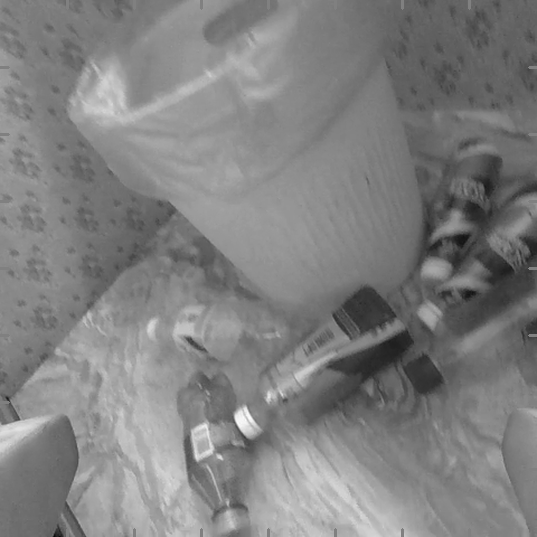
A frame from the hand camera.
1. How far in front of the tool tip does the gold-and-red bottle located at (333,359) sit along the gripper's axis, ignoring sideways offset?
about 24.8 cm
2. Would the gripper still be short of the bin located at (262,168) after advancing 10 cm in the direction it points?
yes
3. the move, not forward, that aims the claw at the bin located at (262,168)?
1.7 cm left; 0.3 cm up
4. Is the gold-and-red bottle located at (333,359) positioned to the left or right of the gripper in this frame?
right
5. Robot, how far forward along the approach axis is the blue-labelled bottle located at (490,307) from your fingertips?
about 24.4 cm
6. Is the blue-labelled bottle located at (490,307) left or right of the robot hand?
right
